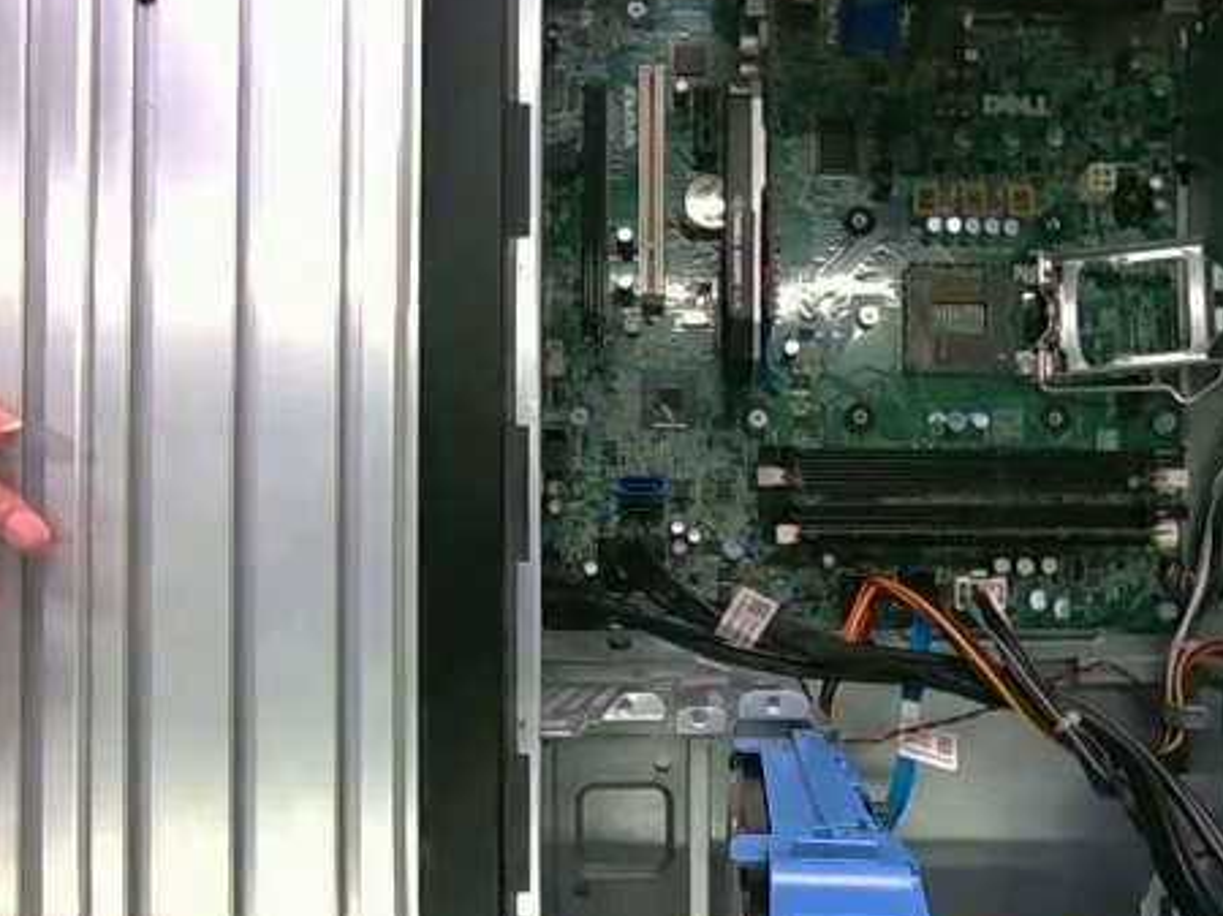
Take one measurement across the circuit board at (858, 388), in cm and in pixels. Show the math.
Actual size ≈ 21.0 cm
Edges: (852, 585), (870, 44)
Size in the image = √((870 - 852)² + (585 - 44)²) = 541 px
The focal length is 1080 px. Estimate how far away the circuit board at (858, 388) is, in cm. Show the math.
Distance from the camera = focal length × actual size / size in the image = 1080 × 21.0 / 541 = 41.9 cm
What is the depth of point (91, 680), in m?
0.41
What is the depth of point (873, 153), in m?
0.41
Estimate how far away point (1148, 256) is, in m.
0.40
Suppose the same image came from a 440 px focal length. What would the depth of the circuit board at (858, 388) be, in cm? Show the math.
Distance from the camera = focal length × actual size / size in the image = 440 × 21.0 / 541 = 17.1 cm
